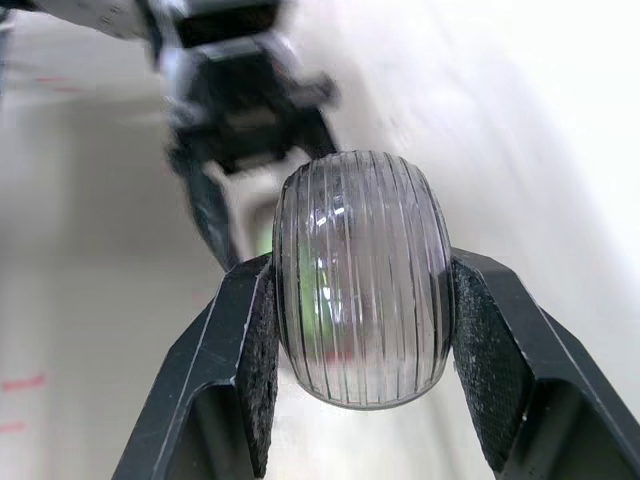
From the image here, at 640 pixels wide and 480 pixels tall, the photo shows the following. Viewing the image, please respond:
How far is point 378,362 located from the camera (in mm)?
87

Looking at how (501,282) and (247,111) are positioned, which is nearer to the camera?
(501,282)

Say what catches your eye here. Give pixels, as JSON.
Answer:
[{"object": "clear ribbed lid", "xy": [361, 276]}]

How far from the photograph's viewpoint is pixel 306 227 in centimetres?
8.9

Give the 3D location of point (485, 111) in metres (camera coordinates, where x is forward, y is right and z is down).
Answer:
(0.279, 0.117, -0.093)

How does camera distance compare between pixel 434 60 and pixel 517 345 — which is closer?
pixel 517 345

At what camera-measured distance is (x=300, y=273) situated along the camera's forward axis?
0.087 metres

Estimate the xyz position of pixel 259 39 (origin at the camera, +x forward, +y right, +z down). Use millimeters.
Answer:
(166, -27, -86)

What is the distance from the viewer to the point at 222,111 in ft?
0.532

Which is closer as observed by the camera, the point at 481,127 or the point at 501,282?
the point at 501,282

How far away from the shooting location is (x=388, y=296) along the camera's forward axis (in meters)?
0.084

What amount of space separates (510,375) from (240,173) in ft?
0.552

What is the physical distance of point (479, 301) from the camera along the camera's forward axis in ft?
0.245

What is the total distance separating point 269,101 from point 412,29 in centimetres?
19.4

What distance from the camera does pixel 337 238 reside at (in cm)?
8.6

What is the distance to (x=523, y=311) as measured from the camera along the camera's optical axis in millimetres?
66

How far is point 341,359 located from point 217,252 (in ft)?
0.269

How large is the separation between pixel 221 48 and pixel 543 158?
0.737ft
